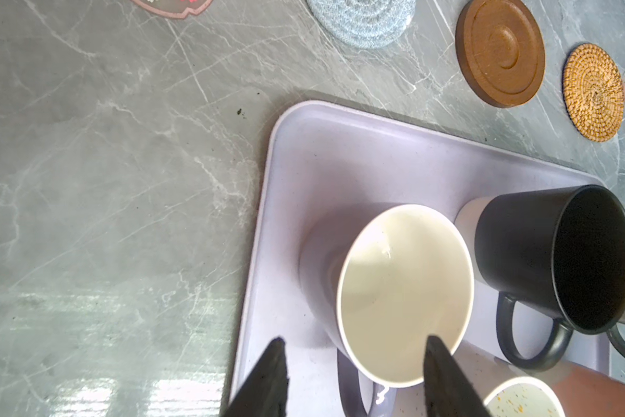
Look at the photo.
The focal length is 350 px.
how far in front of the tool tip is the wooden coaster located at (499, 36), along the approach
A: 78.4 centimeters
B: 30.1 centimeters
C: 48.5 centimeters

B

From the gripper's perspective, how far above or below its aim is the wooden coaster located at (499, 36)?
A: 3.2 centimeters up
B: 3.2 centimeters down

A

In this wrist-cam shot, is the wooden coaster located at (499, 36) on the left or the right side of the fingers?
A: right
B: left

A

